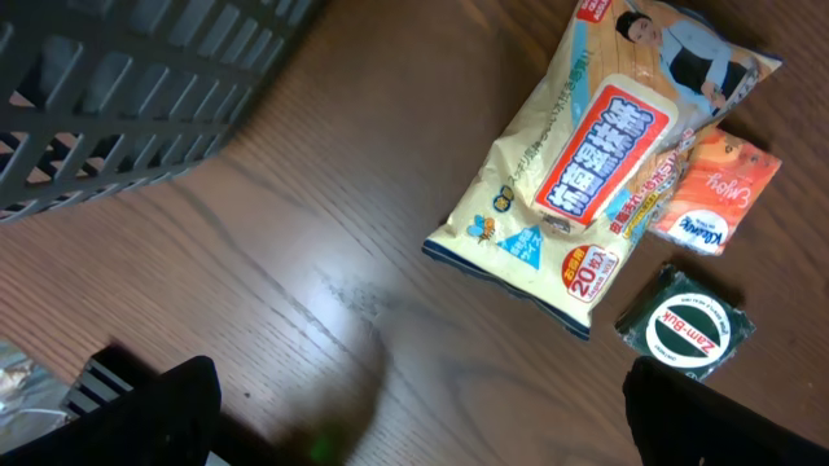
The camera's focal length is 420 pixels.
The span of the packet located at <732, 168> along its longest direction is 7.5 cm.
